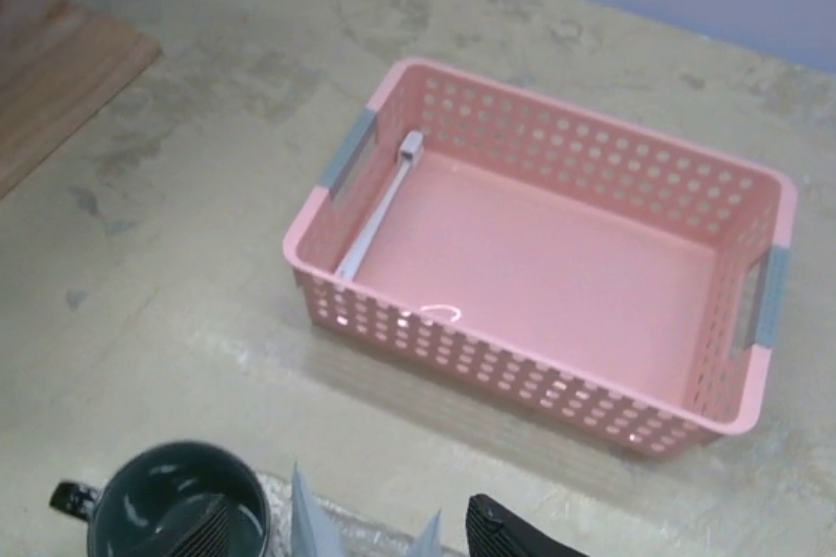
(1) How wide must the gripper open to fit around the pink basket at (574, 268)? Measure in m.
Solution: 0.294 meters.
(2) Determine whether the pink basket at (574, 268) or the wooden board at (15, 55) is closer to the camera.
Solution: The pink basket.
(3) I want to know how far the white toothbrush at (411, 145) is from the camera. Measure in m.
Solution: 0.527 meters.
